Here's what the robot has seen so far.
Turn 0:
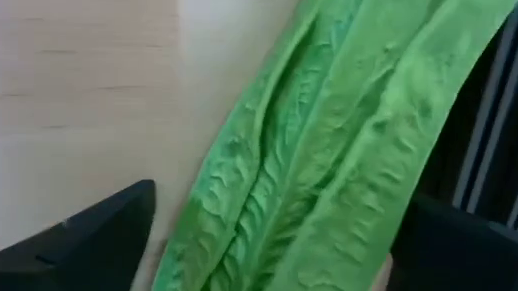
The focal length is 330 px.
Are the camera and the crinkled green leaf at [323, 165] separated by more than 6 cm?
yes
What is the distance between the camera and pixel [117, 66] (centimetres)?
9.5 cm
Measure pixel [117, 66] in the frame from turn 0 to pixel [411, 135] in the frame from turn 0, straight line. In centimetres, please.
8.7 cm
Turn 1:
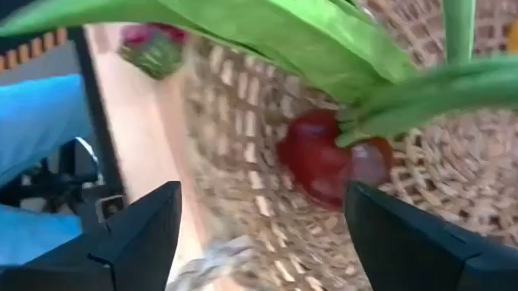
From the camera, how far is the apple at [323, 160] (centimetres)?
26.3 cm
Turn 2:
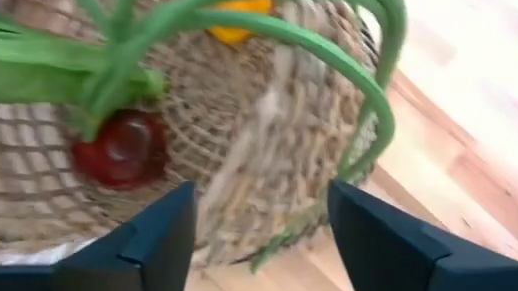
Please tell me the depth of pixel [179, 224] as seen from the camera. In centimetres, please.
8.1 cm
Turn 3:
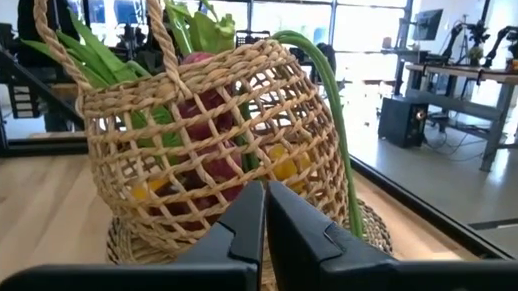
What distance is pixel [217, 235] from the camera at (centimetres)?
6.9 cm
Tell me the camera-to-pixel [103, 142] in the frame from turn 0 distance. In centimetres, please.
10.0 cm
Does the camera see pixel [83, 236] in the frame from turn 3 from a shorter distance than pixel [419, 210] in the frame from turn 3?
yes
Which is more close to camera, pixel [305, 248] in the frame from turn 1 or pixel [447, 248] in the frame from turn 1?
pixel [447, 248] in the frame from turn 1
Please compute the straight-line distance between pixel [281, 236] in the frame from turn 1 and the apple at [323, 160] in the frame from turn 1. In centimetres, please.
10.9 cm
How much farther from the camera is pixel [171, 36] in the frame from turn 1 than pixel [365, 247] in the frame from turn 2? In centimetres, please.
23.5 cm
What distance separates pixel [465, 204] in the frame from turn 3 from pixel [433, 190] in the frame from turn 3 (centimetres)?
24.6 cm
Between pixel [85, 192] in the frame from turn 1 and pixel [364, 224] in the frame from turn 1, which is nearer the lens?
pixel [364, 224] in the frame from turn 1
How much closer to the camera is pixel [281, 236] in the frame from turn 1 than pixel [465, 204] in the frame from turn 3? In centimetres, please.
211.0 cm
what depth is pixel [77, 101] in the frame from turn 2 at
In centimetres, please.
25.9 cm
